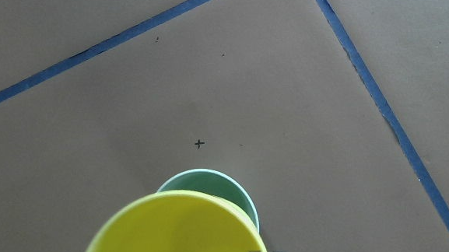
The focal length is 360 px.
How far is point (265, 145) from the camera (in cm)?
32.4
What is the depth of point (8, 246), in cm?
31.3
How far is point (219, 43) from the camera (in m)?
0.340
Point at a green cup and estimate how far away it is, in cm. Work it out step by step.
Position in the image: (211, 182)
Edge pixels: (173, 176), (254, 206)
Size in the image = sqrt((254 - 173)^2 + (206 - 176)^2) = 86 px
Physical size ≈ 7.4 cm
Distance from the camera = focal length * physical size / size in the image = 360 * 7.4 / 86 = 31.0 cm
